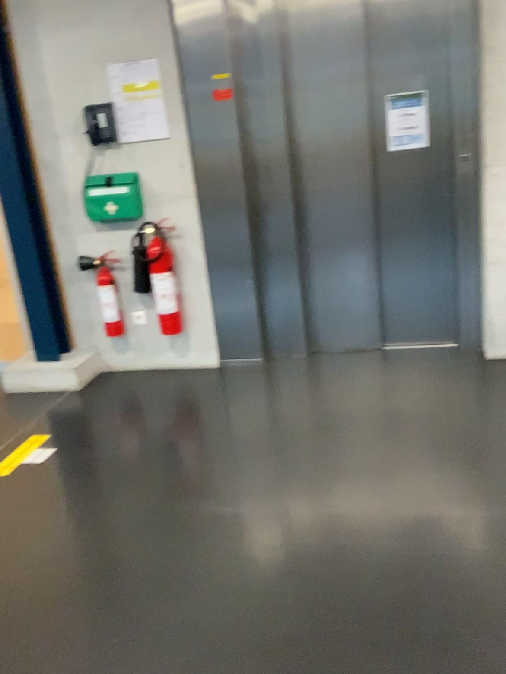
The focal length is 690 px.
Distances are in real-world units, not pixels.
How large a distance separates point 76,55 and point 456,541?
10.4 ft

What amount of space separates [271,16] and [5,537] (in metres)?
2.89

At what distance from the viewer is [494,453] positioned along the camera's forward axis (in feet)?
9.30

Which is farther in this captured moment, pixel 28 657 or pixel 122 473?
pixel 122 473

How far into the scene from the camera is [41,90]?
3.95 m

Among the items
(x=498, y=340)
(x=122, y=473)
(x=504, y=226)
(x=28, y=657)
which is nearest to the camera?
(x=28, y=657)

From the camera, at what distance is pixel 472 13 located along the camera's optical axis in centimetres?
351

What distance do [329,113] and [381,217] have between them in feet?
2.16

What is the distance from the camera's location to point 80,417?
367 cm

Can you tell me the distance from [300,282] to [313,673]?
2.60 metres

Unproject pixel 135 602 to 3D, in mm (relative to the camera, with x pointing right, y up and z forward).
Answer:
(-369, -834, 2197)

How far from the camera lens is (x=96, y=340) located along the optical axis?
14.4ft

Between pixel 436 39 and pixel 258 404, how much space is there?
2153 millimetres

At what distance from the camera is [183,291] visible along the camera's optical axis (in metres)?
4.13

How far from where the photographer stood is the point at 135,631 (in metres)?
2.07

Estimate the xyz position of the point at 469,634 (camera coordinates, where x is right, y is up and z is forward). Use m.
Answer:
(0.59, -0.82, 1.91)

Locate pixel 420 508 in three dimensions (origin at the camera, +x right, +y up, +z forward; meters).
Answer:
(0.61, -0.62, 2.52)

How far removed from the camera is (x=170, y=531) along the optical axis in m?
2.56

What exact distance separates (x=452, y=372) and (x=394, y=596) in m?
1.85

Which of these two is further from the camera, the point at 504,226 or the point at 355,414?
the point at 504,226

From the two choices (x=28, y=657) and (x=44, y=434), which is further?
(x=44, y=434)

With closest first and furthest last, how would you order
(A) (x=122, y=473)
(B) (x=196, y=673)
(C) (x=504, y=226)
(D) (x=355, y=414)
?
1. (B) (x=196, y=673)
2. (A) (x=122, y=473)
3. (D) (x=355, y=414)
4. (C) (x=504, y=226)

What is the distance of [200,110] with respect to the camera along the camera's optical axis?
3.78m
